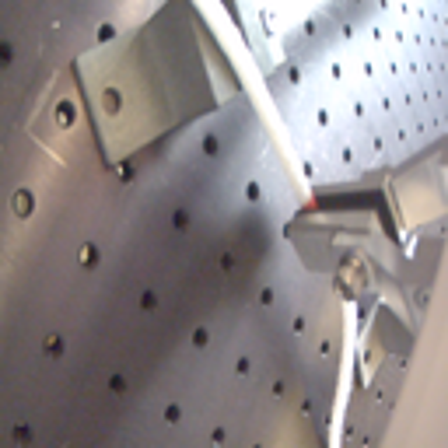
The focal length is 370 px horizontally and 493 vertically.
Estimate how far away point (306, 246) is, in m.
0.128
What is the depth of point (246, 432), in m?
0.149
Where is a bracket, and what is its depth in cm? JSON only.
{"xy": [131, 92], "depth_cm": 11.1}
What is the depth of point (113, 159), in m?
0.108
